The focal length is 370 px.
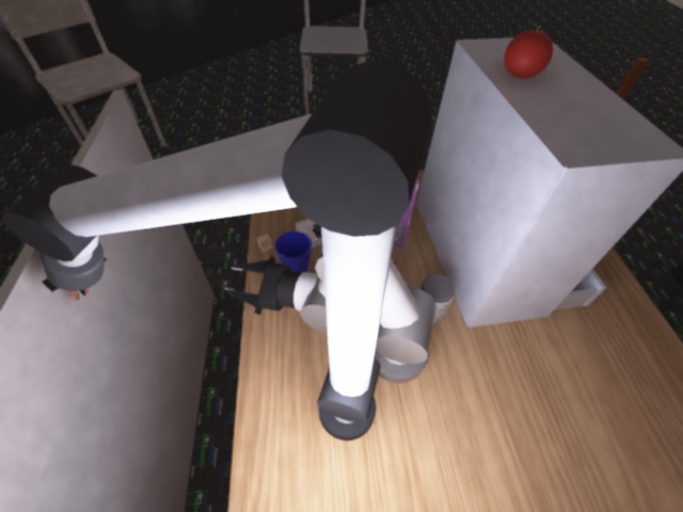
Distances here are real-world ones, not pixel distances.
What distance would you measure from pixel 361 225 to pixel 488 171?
0.549 meters

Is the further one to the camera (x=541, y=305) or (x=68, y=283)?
(x=541, y=305)

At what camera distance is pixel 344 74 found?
269 mm

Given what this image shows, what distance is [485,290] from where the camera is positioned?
78.1 centimetres

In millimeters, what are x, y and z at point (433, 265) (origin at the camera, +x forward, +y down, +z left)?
(1000, 25, -250)

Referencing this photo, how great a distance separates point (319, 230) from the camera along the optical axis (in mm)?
1028

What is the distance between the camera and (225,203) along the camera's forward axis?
0.313 m

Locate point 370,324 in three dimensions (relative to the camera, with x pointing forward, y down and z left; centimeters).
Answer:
(41.7, 7.8, -3.3)

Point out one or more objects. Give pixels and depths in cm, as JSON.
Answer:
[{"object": "cup", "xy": [294, 249], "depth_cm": 96.8}]

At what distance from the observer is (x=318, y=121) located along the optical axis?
226mm

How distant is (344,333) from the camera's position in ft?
1.396

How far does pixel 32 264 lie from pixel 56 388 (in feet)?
0.741

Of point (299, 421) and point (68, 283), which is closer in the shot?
point (68, 283)

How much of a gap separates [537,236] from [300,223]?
61.3 cm

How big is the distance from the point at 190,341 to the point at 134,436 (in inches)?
18.42

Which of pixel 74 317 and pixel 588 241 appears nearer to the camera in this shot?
pixel 588 241

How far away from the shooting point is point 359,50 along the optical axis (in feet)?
7.766

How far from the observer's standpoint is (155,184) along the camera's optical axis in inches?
13.36
